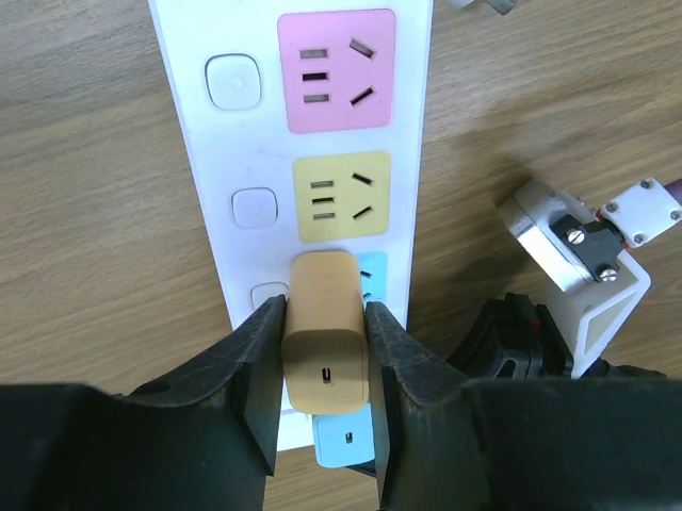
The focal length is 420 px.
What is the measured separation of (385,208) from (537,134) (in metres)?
0.085

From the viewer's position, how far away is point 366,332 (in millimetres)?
134

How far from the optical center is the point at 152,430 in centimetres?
4.8

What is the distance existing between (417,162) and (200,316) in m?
0.132

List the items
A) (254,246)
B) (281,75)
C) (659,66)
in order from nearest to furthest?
(281,75), (254,246), (659,66)

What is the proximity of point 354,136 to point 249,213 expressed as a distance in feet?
0.146

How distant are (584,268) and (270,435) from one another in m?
0.129

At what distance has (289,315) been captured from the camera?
136 mm

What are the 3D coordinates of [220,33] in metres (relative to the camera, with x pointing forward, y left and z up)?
(0.112, 0.034, 0.062)

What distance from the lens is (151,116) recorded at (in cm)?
15.0

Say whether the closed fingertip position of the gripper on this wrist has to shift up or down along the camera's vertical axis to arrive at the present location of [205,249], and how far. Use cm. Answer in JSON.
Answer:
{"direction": "up", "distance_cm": 2.2}

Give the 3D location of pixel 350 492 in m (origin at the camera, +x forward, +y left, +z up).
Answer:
(0.345, -0.005, -0.192)

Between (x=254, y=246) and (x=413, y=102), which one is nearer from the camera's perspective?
(x=413, y=102)

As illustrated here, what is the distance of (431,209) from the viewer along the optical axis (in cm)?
19.5

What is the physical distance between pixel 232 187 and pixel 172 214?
49 millimetres

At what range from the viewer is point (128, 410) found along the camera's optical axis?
43 mm

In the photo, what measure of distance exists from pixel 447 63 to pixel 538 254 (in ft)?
0.269

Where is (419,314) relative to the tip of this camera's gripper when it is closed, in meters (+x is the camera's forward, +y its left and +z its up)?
(0.086, -0.048, -0.014)

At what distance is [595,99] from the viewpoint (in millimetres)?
177

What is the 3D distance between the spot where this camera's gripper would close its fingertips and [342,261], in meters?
0.017

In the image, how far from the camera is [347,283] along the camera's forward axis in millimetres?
144

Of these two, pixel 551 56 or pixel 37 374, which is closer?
pixel 551 56

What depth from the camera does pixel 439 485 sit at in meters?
0.054

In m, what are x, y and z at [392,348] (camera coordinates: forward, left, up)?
(0.096, -0.011, -0.020)

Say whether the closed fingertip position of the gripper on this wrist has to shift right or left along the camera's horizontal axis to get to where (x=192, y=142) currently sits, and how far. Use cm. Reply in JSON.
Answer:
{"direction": "left", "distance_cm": 4.1}

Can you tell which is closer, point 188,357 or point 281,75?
point 281,75

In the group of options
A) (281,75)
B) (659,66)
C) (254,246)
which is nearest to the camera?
(281,75)
